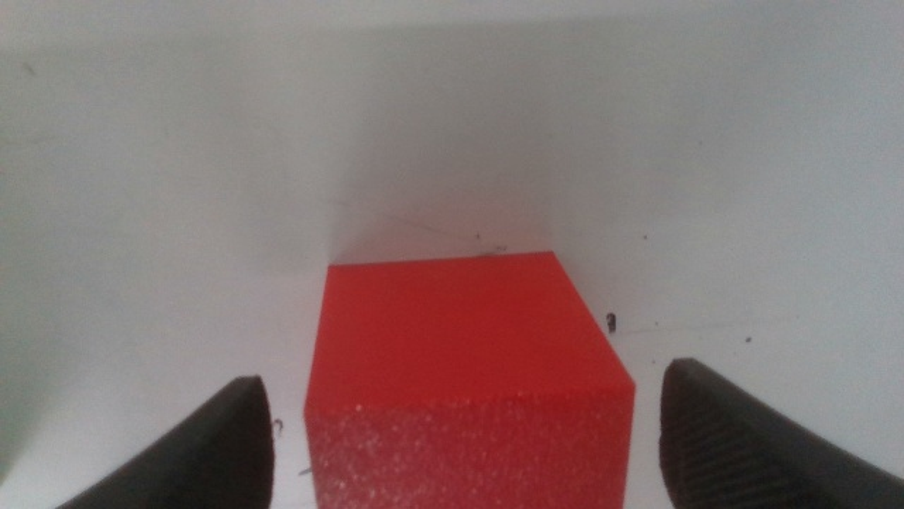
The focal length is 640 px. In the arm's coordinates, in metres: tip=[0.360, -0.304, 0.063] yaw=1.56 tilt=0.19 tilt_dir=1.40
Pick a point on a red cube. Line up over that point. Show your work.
Red cube: pixel (469, 405)
Spot straight below the gripper: (473, 421)
Gap right in the picture ≈ -0.004 m
Gap up in the picture ≈ 0.019 m
Picture right, in the arm's axes = (cos(yaw), sin(yaw)) = (cos(1.56), sin(1.56)) = (0.011, 1.000)
Picture up, in the arm's axes = (-sin(yaw), cos(yaw)) = (-1.000, 0.011)
Move = gap right · picture right + gap up · picture up = -0.004 · (0.011, 1.000) + 0.019 · (-1.000, 0.011) = (-0.019, -0.004) m
Target = tip + move = (0.360, -0.304) + (-0.019, -0.004) = (0.341, -0.308) m
Distance to move = √((-0.019)² + (-0.004)²) = 0.019 m
Lined up before the move (within 0.02 m)? 0.019 < 0.02, so yes
